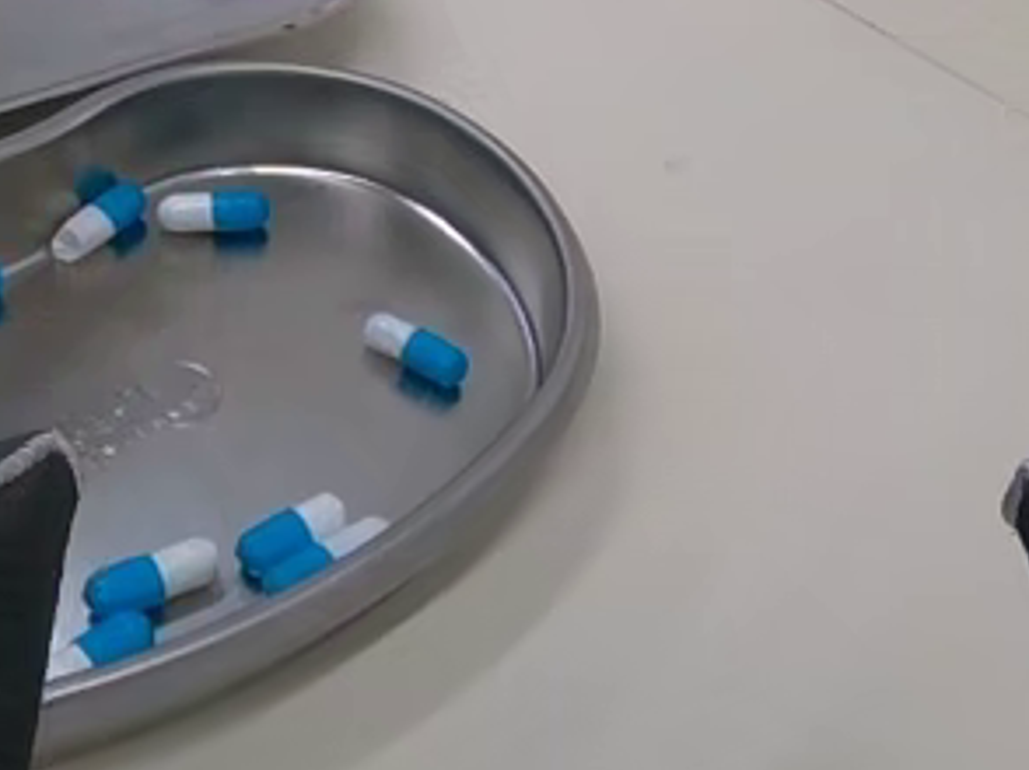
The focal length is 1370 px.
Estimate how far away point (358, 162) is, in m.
0.281
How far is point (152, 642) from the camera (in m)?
0.192
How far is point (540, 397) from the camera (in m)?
0.222
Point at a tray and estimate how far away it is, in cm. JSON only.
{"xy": [208, 379], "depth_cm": 24.4}
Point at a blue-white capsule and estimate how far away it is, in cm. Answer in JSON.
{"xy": [138, 582], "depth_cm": 19.7}
